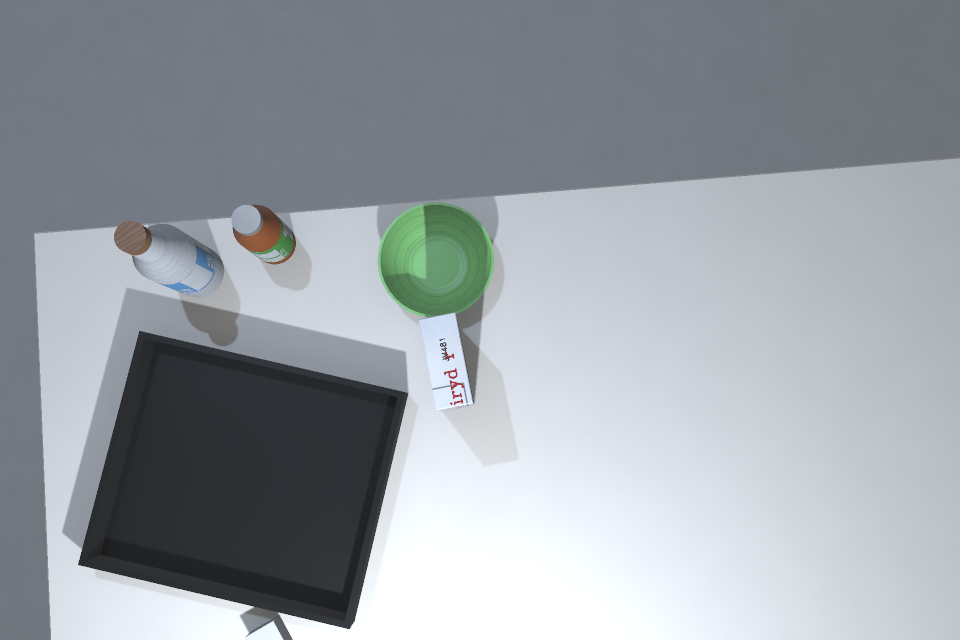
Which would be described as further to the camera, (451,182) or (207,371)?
(451,182)

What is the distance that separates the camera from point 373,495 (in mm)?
1156

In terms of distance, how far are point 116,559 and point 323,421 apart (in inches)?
10.86

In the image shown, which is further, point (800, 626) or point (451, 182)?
point (451, 182)

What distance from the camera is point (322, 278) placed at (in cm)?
118.3

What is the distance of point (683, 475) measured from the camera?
1.161 metres

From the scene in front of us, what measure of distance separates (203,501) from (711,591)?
581mm

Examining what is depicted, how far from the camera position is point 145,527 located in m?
1.153

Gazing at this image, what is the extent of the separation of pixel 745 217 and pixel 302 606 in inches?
26.31

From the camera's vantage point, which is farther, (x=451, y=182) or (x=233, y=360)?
(x=451, y=182)

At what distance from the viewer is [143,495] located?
1157 millimetres

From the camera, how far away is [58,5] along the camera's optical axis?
2.147 m

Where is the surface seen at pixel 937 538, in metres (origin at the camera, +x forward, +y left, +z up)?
(1.153, -0.516, -0.246)

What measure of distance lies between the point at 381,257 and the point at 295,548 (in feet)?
1.120

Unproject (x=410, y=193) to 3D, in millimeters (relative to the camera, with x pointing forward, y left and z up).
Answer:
(2107, 143, 261)

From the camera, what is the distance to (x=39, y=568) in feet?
6.683

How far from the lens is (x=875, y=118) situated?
6.955 ft
